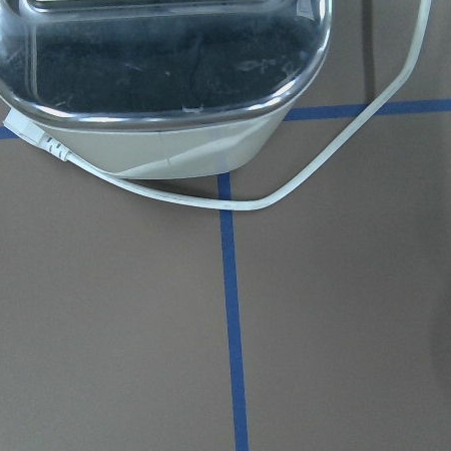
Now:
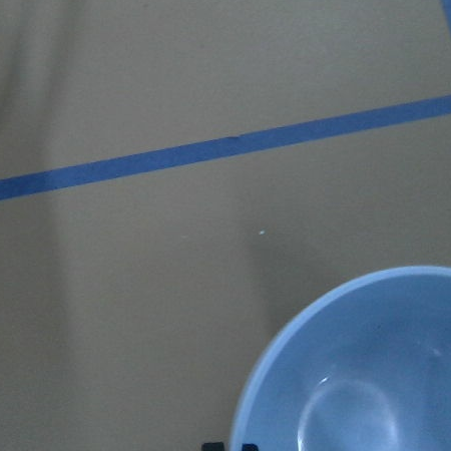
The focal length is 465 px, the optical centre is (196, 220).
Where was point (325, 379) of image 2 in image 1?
out of view
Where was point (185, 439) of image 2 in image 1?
out of view
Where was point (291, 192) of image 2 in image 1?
out of view
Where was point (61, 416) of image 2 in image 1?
[450, 240]
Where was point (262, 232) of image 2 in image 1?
out of view
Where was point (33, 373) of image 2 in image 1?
[437, 213]
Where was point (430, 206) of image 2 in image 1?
out of view
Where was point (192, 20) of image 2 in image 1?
out of view
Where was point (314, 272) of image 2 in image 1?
out of view
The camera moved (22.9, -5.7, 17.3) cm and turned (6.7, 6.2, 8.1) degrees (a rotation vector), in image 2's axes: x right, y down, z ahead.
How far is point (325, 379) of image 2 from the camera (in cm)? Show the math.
In image 1: out of view, so can't triangulate
Depth: about 20.8 cm
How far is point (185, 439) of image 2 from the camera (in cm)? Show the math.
In image 1: out of view, so can't triangulate
Depth: about 22.1 cm
